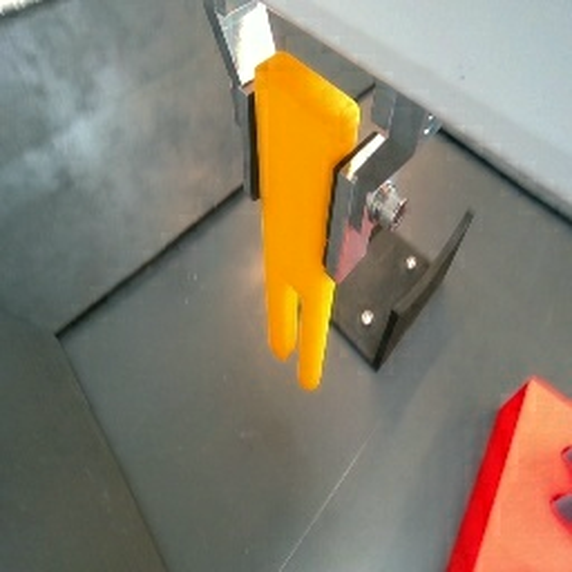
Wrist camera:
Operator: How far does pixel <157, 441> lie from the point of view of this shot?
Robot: roughly 11.6 inches
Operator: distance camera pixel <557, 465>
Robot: roughly 9.5 inches
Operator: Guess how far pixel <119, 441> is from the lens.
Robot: roughly 11.6 inches
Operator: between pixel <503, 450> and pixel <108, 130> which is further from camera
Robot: pixel <108, 130>
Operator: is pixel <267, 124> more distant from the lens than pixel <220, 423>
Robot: nope
